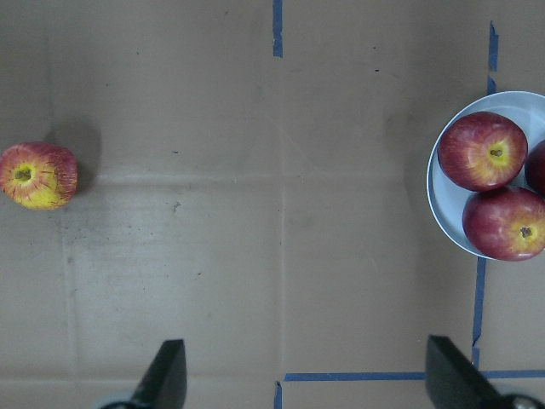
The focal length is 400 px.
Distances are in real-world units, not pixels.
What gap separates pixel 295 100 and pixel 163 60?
0.148 m

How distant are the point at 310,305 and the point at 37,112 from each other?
0.372m

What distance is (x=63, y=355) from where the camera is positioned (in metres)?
0.463

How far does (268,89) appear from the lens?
1.405ft

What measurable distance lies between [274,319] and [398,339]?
14.8cm

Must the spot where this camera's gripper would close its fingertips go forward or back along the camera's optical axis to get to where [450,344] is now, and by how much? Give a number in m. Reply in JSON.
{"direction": "back", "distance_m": 0.025}

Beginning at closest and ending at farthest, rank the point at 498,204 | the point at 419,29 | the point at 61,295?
the point at 498,204
the point at 419,29
the point at 61,295

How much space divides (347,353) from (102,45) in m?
0.441

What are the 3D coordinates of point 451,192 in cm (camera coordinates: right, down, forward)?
(19.7, -1.5, 43.6)

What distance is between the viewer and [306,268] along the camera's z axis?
1.493ft

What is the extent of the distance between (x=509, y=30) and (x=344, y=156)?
221 millimetres

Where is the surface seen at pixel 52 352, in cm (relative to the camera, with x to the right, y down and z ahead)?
(-26.0, 17.2, 46.3)

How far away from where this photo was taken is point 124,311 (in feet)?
1.504

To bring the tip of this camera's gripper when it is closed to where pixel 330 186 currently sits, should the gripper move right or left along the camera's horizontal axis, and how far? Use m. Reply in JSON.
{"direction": "right", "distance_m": 0.052}

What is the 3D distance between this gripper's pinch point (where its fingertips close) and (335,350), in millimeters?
334

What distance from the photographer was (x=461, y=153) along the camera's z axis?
0.377m

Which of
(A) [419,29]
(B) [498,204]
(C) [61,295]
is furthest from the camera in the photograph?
(C) [61,295]

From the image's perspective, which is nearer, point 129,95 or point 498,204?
point 498,204

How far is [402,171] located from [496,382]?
0.929 ft

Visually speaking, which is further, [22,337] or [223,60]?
[22,337]

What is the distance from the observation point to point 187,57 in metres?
0.423

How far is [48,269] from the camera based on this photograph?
451 mm

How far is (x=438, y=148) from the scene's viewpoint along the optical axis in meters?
0.413

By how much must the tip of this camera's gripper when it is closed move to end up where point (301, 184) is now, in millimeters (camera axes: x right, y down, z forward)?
(19, -82, 282)

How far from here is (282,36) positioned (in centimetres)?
42.1

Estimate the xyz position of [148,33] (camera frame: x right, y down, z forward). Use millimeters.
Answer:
(-133, -183, 419)

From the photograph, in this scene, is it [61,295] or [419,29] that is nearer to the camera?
[419,29]
